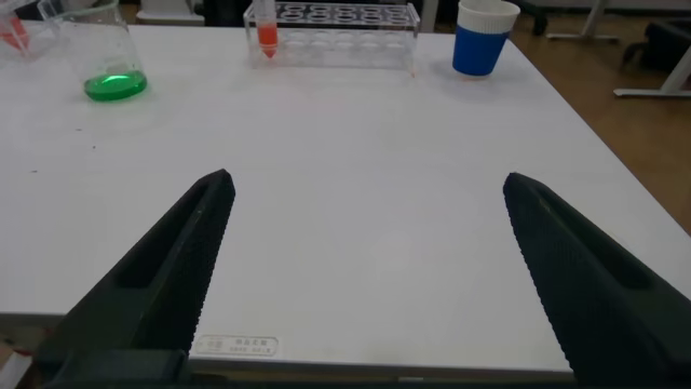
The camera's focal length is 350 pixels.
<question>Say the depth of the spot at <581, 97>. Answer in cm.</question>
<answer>Around 198.2 centimeters.</answer>
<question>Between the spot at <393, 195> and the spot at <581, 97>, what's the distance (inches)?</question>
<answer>Around 86.2 inches.</answer>
